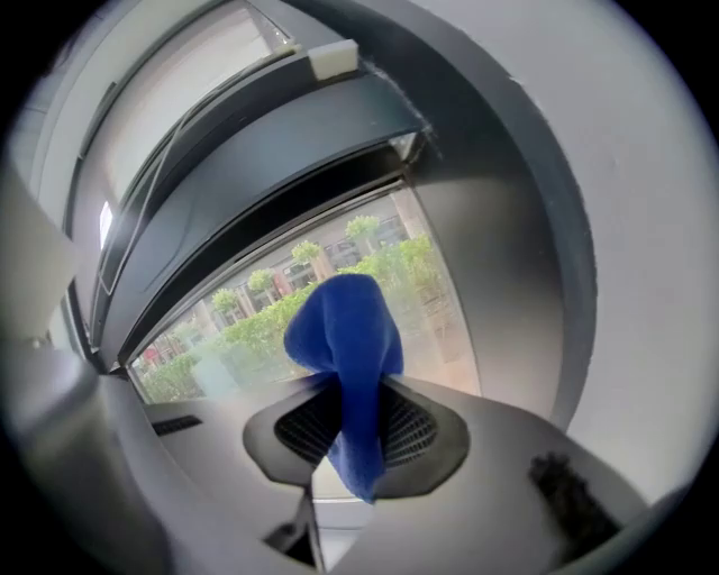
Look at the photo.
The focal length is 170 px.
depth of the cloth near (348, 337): 0.09 meters
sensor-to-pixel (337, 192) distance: 0.13 meters
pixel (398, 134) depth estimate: 0.08 meters
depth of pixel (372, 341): 0.09 meters
